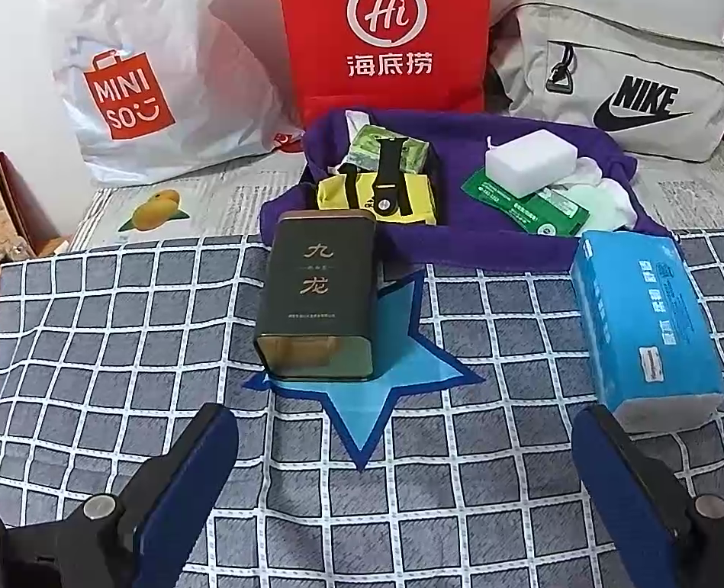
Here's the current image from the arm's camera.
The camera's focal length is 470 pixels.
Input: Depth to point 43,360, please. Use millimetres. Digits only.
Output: 361
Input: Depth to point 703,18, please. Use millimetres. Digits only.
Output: 514
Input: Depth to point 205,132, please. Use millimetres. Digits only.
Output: 467
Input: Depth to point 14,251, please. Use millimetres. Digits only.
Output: 647
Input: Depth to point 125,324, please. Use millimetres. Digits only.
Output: 385
